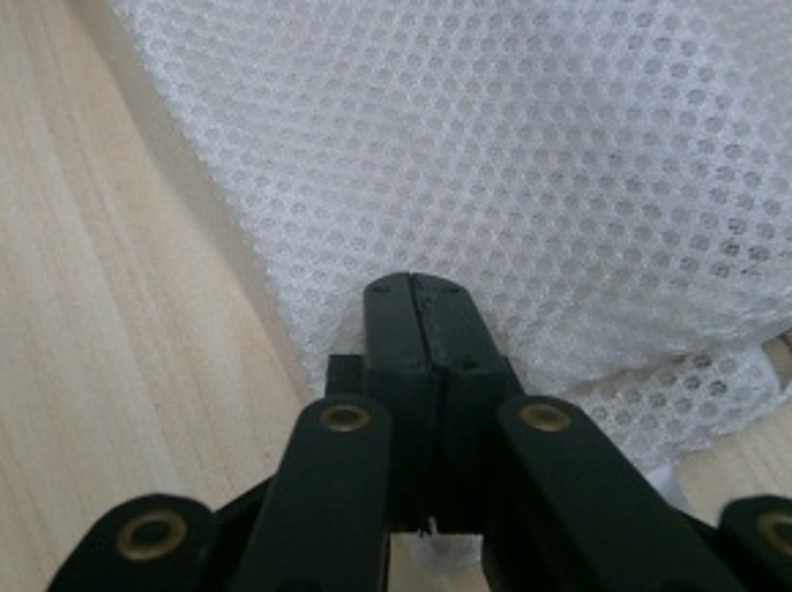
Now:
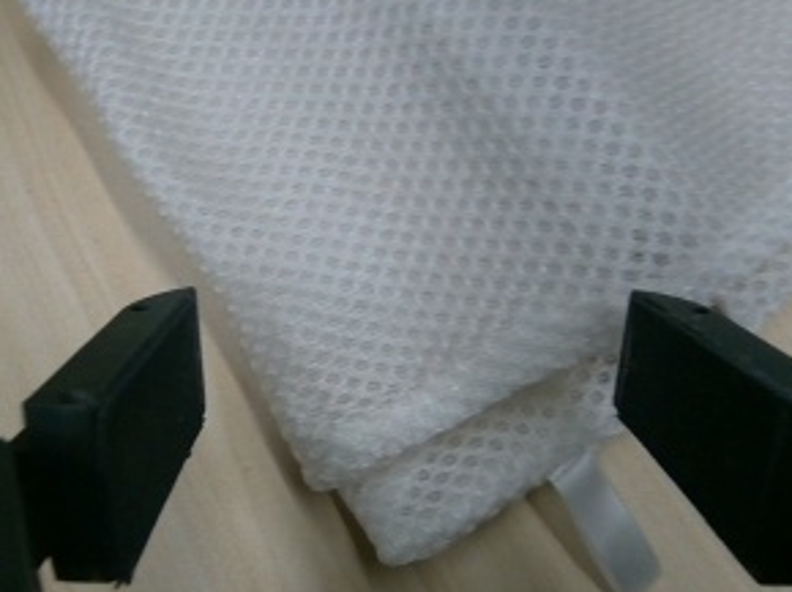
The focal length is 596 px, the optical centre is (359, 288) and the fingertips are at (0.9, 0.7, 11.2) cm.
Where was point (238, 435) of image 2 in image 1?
[263, 415]
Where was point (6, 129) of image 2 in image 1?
[32, 61]
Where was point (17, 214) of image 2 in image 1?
[37, 153]
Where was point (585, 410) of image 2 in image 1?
[668, 418]
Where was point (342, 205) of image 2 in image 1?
[401, 168]
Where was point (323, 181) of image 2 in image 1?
[381, 139]
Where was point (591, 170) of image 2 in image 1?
[686, 147]
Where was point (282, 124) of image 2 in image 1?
[338, 71]
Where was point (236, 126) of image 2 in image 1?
[287, 70]
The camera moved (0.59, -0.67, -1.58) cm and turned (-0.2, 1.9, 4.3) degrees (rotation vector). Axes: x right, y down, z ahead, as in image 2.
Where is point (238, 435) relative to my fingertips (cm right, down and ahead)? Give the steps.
Same point in image 1: (263, 415)
Lens distortion: small
With the camera's turn undone = (263, 415) rotated by (0.2, -1.9, -4.3) degrees = (252, 421)
Shift in x = 252 - 238 = 14 px
Pixels from centre = 252 - 359 = -107 px
Depth = (focal length × move right - pixels from centre × move ahead) / shift = (596 × 0.59 - (-107) × (-1.58)) / 14 = (351.64 - 169.06) / 14 = 182.58 / 14 = 13.0 cm
Right of the camera = (x - centre x) × depth / focal length = (238 - 359) × 13.0 / 596 = -2.6 cm
Down from the camera = (y - centre y) × depth / focal length = (435 - 288) × 13.0 / 596 = 3.2 cm
From the fingertips = (right, down, depth) - fingertips = (-2.6, 3.2, 13.0) - (0.9, 0.7, 11.2) = (-3.5, 2.5, 1.8) cm
Is that point where the fingertips would close? no
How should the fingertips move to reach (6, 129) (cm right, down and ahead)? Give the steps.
Same point in image 1: (32, 61)
Lens distortion: small
With the camera's turn undone = (32, 61) rotated by (0.2, -1.9, -4.3) degrees = (-11, 81)
Shift in y = 81 - 129 = -48 px
Pixels from centre = 81 - 288 = -207 px
Depth = (focal length × move down - pixels from centre × move ahead) / shift = (596 × (-0.67) - (-207) × (-1.58)) / (-48) = (-399.32 - 327.06) / (-48) = -726.38 / (-48) = 15.1 cm
Right of the camera = (x - centre x) × depth / focal length = (6 - 359) × 15.1 / 596 = -8.9 cm
Down from the camera = (y - centre y) × depth / focal length = (129 - 288) × 15.1 / 596 = -4.0 cm
From the fingertips = (right, down, depth) - fingertips = (-8.9, -4.0, 15.1) - (0.9, 0.7, 11.2) = (-9.8, -4.7, 3.9) cm
Is that point where the fingertips would close? no
